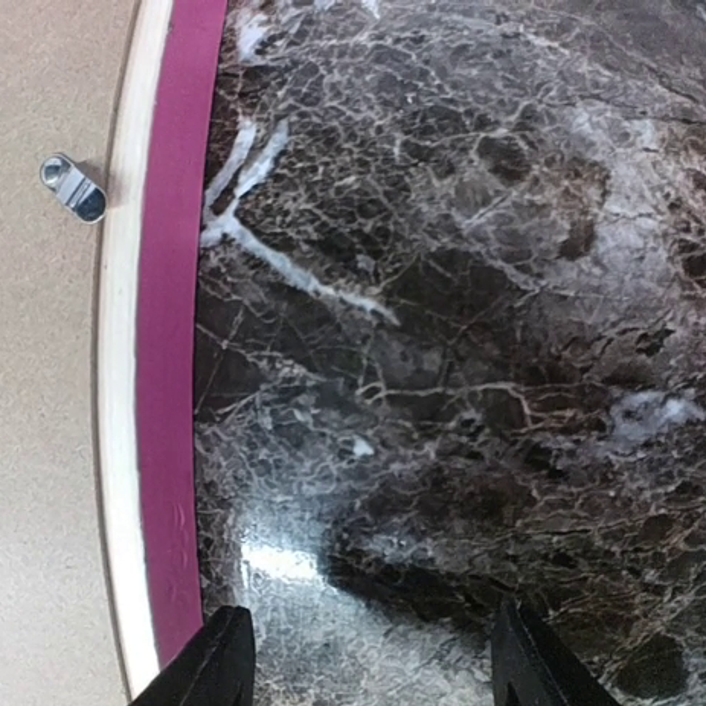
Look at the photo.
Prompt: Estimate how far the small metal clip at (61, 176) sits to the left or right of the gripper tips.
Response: Around 7.0 centimeters to the left.

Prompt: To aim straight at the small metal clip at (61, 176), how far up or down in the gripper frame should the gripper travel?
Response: 8.4 centimeters up in the wrist view.

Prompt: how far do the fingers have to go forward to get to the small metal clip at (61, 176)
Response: Roughly 4.4 centimeters.

